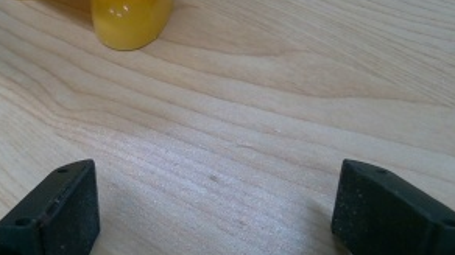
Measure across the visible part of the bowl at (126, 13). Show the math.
True size: about 3.1 cm
Opposite edges: (92, 17), (169, 17)
Size in the image = 169 - 92 = 77 px
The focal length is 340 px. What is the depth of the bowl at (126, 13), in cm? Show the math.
Distance = focal length * true size / size in the image = 340 * 3.1 / 77 = 13.7 cm
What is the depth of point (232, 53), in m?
0.14
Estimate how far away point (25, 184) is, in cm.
11.1
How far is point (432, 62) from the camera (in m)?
0.14
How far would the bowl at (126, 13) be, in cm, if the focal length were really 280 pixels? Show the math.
Distance = focal length * true size / size in the image = 280 * 3.1 / 77 = 11.3 cm
